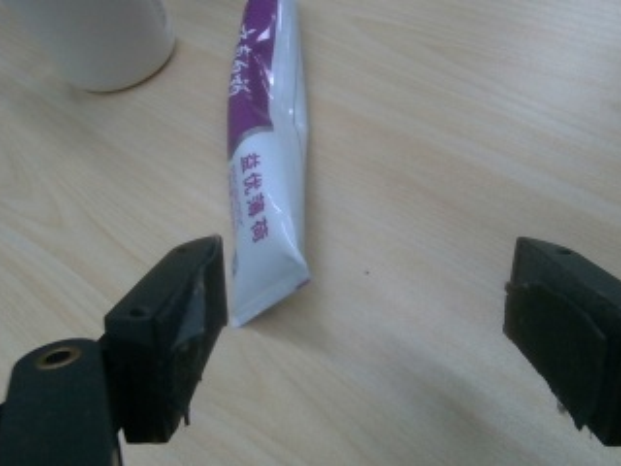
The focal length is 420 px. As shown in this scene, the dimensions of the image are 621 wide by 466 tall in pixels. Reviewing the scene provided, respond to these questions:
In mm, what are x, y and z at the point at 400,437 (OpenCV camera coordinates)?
(29, 66, 134)

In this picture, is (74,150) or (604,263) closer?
(604,263)

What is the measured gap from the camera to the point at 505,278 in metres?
0.155

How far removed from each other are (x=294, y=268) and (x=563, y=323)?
0.081 metres

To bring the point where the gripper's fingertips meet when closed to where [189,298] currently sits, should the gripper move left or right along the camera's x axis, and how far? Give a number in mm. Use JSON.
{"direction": "left", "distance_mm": 35}

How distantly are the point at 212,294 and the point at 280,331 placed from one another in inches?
2.93

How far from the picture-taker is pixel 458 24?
9.25 inches

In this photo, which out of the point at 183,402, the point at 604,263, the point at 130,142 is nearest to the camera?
the point at 183,402

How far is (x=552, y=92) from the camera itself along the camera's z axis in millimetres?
198

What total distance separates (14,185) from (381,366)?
0.683 ft

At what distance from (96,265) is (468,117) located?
0.184 metres

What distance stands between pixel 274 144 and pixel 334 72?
84 mm

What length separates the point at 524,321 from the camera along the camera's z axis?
0.087 m

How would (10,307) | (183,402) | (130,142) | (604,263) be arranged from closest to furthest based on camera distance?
(183,402), (604,263), (10,307), (130,142)

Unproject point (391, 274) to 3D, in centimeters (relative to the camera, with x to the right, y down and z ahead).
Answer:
(3.2, 1.6, 16.4)

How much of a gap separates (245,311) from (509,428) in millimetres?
96

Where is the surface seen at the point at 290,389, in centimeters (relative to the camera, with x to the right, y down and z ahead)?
(-0.7, 5.5, 14.8)

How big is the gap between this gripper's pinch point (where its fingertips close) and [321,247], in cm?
6.4

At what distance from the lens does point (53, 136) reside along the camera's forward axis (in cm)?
24.0

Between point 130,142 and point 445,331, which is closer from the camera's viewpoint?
point 445,331

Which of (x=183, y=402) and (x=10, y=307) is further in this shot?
(x=10, y=307)

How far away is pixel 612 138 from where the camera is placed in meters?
0.179

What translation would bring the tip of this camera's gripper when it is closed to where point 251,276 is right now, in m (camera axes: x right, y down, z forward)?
(-0.034, 0.009, 0.038)

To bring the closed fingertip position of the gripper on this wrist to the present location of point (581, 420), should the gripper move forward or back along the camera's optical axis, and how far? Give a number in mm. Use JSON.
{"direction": "back", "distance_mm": 42}

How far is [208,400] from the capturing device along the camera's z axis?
0.150 m

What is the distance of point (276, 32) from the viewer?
212 millimetres

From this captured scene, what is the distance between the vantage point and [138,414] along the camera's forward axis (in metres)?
0.069
